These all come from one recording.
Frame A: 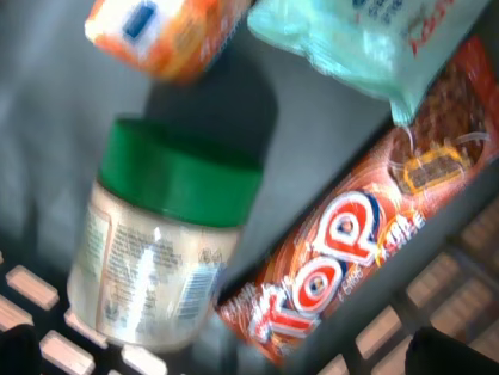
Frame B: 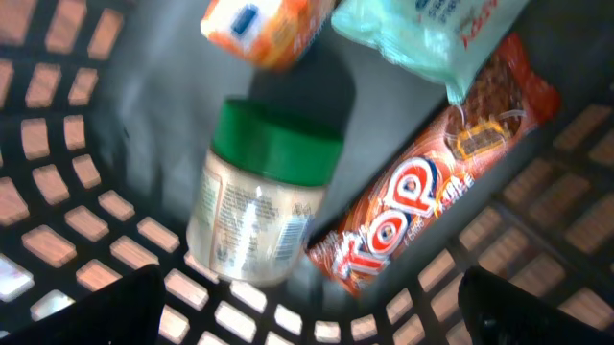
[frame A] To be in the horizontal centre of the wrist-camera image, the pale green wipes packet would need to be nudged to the left.
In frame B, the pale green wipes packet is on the right.
